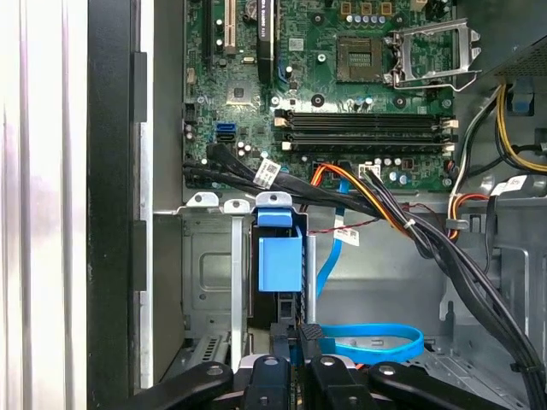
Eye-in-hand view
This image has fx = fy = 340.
From the lens, the green motherboard located at (342, 77) is about 30.5 cm away.
Of the spot at (238, 125) and the disk located at (281, 257), the one in front from the camera's view is the disk located at (281, 257).
The estimated depth of the spot at (255, 131) from the camera is 30.4 cm.
